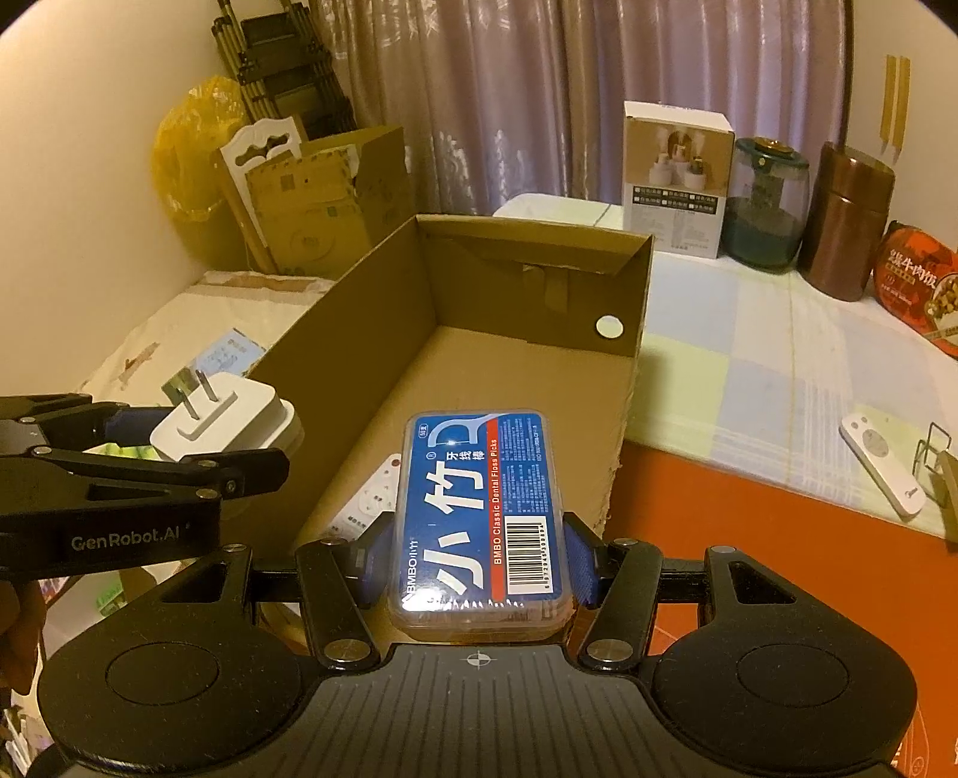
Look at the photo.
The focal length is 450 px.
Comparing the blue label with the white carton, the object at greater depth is the white carton.
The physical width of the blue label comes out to 4.3 cm.
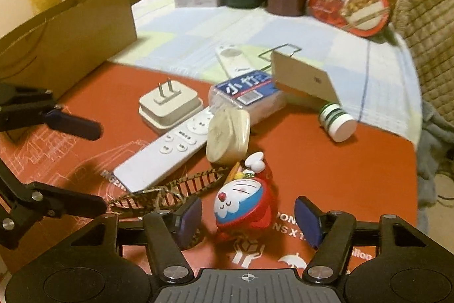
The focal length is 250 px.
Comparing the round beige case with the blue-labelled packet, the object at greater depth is the blue-labelled packet.
